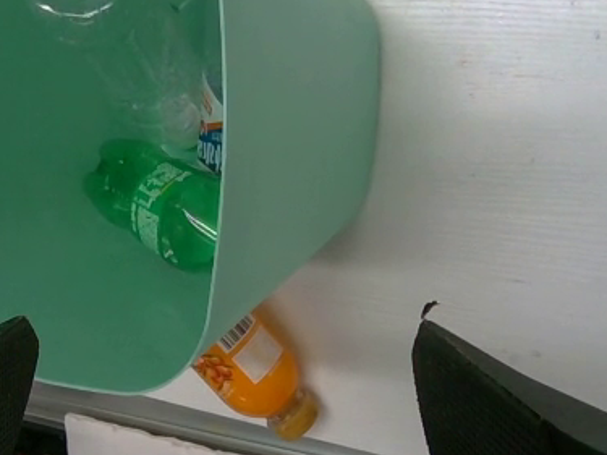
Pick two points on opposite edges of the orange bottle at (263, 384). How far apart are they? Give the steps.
True span ~ 6.0 cm
Edge pixels: (235, 410), (294, 357)
Apparent span = sqrt((294 - 235)**2 + (410 - 357)**2) = 79 px
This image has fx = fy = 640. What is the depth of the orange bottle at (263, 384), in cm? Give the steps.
Distance = focal length * true span / apparent span = 640 * 6.0 / 79 = 48.6 cm
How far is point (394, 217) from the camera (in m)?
0.452
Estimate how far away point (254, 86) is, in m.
0.223
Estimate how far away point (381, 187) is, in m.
0.450
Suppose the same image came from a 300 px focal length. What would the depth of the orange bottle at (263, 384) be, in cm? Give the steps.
Distance = focal length * true span / apparent span = 300 * 6.0 / 79 = 22.8 cm
